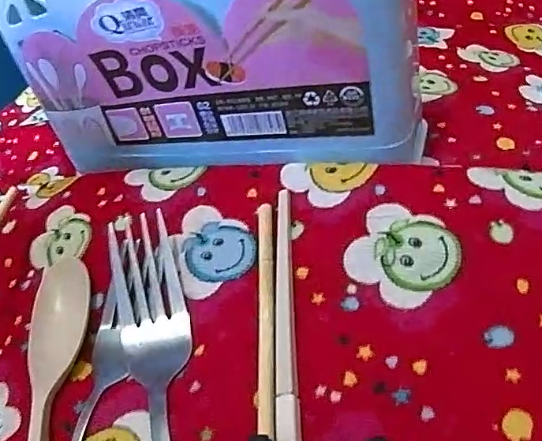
The vector from the spot at column 461, row 128 to the box at column 218, row 33 has a length of 126 millimetres.
The spot at column 500, row 207 sits 155 millimetres from the camera.
Comparing the box at column 218, row 33 and the spot at column 345, row 377, the more distant object is the box at column 218, row 33.
Along the optical axis, the spot at column 57, row 48 is offset behind the spot at column 125, row 383 by 40 millimetres.
The camera is separated from the spot at column 461, row 128 by 224 millimetres.
Compared with the spot at column 398, row 421, the spot at column 68, row 277 is farther from the lens by 63 millimetres.
The estimated distance from the spot at column 500, row 207 to the spot at column 398, row 421 is 83 millimetres.
